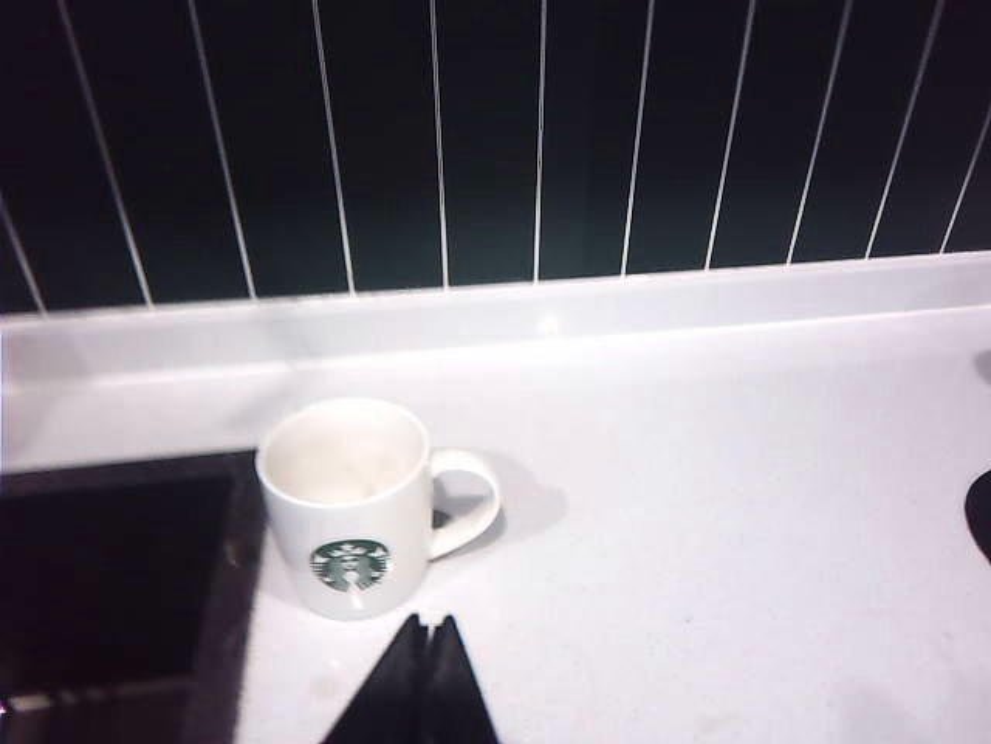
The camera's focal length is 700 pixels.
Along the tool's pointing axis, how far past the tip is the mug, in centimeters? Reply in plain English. 18.5 centimeters forward.
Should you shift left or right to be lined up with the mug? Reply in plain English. Left!
